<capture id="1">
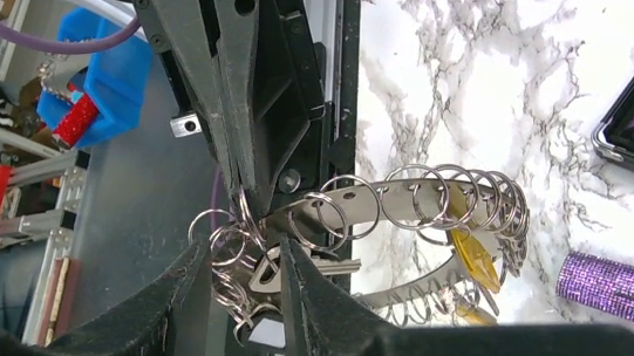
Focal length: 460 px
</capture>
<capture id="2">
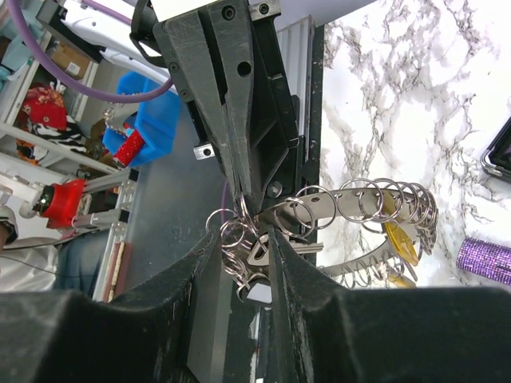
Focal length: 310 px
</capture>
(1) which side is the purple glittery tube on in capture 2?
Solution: Right.
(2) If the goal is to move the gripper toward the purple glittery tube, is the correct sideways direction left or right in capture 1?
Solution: Right.
